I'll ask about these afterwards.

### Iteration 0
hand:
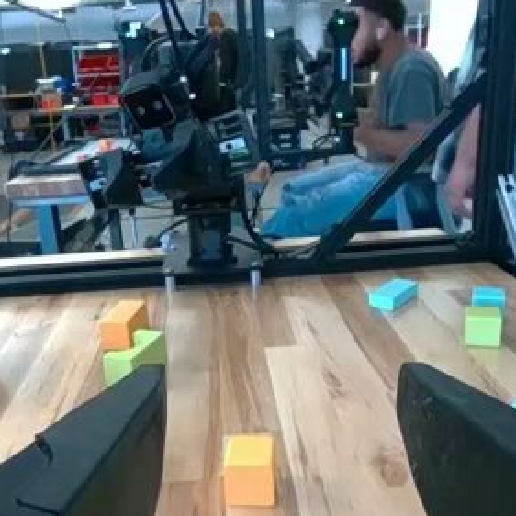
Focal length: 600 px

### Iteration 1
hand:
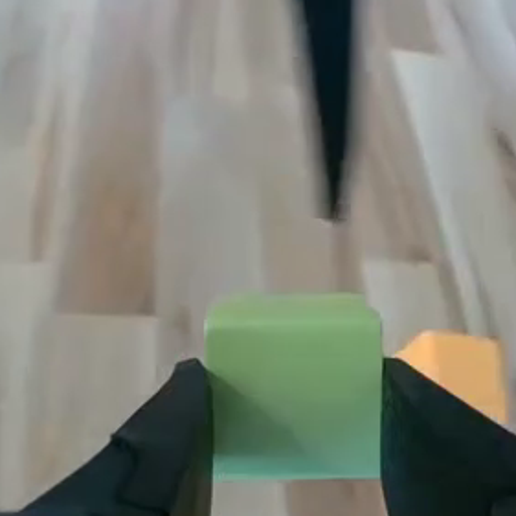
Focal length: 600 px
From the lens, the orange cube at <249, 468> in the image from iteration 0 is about 35.7 centimeters away.
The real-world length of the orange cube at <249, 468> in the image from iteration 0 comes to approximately 4.2 centimeters.
